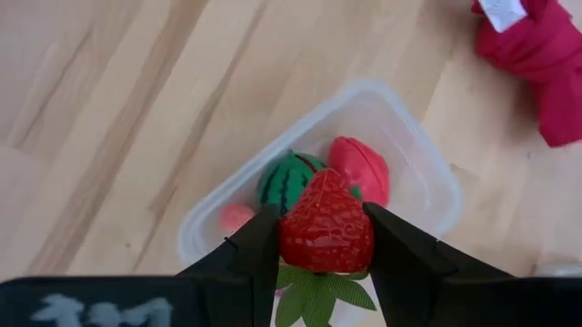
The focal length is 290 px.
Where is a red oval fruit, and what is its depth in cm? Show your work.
Position in the image: (363, 165)
Opposite edges: (333, 140), (389, 195)
Size in the image = sqrt((389 - 333)**2 + (195 - 140)**2) = 78 px
Actual size ~ 6.4 cm
Depth = focal length * actual size / size in the image = 290 * 6.4 / 78 = 23.8 cm
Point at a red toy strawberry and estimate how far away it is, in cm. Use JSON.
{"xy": [326, 231], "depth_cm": 8.6}
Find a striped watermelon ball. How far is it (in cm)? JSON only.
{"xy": [284, 178], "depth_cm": 21.2}
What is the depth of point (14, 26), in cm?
23.1
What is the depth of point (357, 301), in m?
0.09
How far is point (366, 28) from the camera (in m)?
0.29
